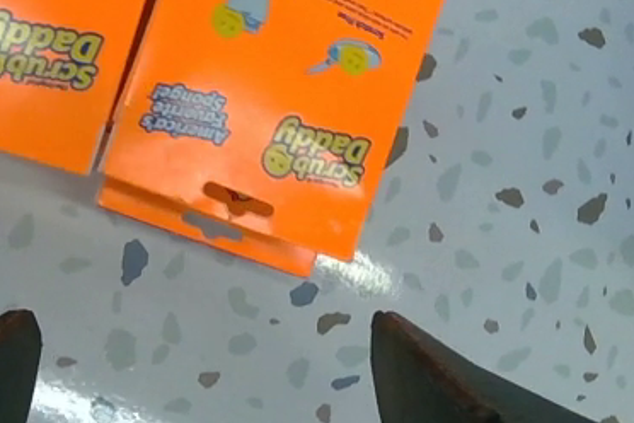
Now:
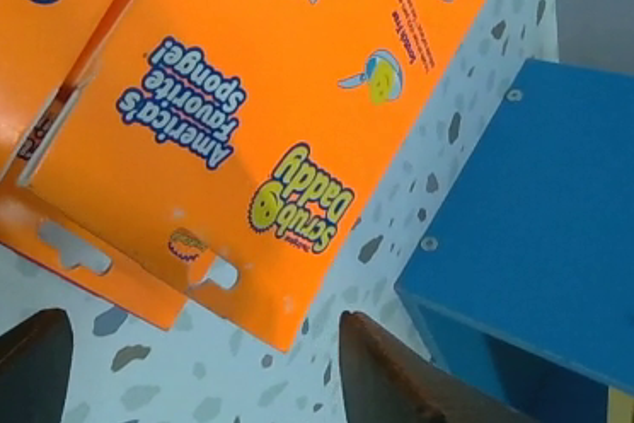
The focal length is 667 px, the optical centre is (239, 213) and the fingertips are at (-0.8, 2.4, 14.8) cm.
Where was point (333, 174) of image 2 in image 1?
[335, 130]
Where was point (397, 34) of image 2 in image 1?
[352, 25]
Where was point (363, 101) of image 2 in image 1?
[340, 76]
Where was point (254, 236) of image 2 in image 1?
[275, 181]
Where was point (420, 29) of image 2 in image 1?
[377, 14]
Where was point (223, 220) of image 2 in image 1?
[241, 175]
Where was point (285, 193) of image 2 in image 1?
[292, 150]
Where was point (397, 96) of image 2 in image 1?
[378, 63]
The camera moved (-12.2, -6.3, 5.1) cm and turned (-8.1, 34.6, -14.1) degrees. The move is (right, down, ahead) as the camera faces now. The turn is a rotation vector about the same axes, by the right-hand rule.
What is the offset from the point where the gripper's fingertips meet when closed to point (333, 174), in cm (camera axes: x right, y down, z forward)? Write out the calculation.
Same point in image 1: (335, 130)
Lens distortion: small
Corrected for the turn = (335, 130) rotated by (8.1, -34.6, 14.1) degrees = (-57, -8)
Shift in x = -57 − 333 = -390 px
Pixels from centre = -57 − 239 = -296 px
Depth = (focal length × move right − pixels from centre × move ahead) / shift = (667 × (-12.2) − (-296) × 5.1) / (-390) = (-8137.4 − (-1509.6)) / (-390) = -6627.8 / (-390) = 17.0 cm
Right of the camera = (x − centre x) × depth / focal length = (333 − 239) × 17.0 / 667 = 2.4 cm
Down from the camera = (y − centre y) × depth / focal length = (174 − 213) × 17.0 / 667 = -1.0 cm
From the fingertips = (right, down, depth) − fingertips = (2.4, -1.0, 17.0) − (-0.8, 2.4, 14.8) = (3.2, -3.4, 2.2) cm
Between the fingers? no
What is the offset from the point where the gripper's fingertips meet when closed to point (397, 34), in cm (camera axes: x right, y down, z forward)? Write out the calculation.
Same point in image 1: (352, 25)
Lens distortion: small
Corrected for the turn = (352, 25) rotated by (8.1, -34.6, 14.1) degrees = (-9, -116)
Shift in x = -9 − 397 = -406 px
Pixels from centre = -9 − 239 = -248 px
Depth = (focal length × move right − pixels from centre × move ahead) / shift = (667 × (-12.2) − (-248) × 5.1) / (-406) = (-8137.4 − (-1264.8)) / (-406) = -6872.6 / (-406) = 16.9 cm
Right of the camera = (x − centre x) × depth / focal length = (397 − 239) × 16.9 / 667 = 4.0 cm
Down from the camera = (y − centre y) × depth / focal length = (34 − 213) × 16.9 / 667 = -4.5 cm
From the fingertips = (right, down, depth) − fingertips = (4.0, -4.5, 16.9) − (-0.8, 2.4, 14.8) = (4.8, -6.9, 2.1) cm
Between the fingers? no
